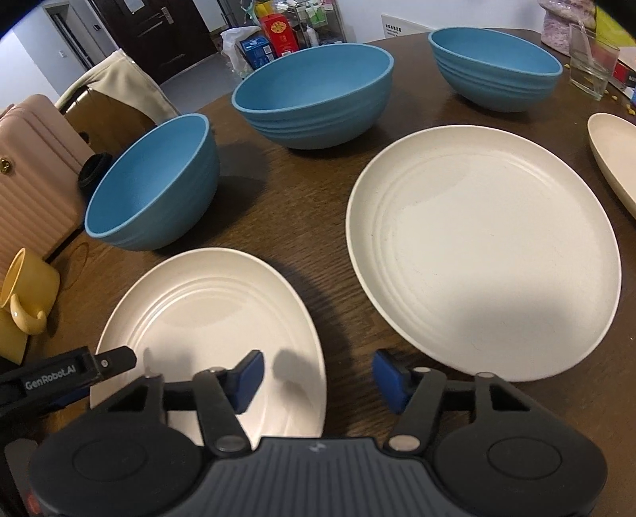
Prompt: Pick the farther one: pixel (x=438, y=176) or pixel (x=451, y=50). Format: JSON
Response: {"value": "pixel (x=451, y=50)"}

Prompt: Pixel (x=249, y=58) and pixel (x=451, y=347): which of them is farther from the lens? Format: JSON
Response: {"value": "pixel (x=249, y=58)"}

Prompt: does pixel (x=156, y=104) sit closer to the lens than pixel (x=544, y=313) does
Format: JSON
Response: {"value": false}

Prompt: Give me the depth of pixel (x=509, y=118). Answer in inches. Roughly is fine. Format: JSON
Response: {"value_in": 9}

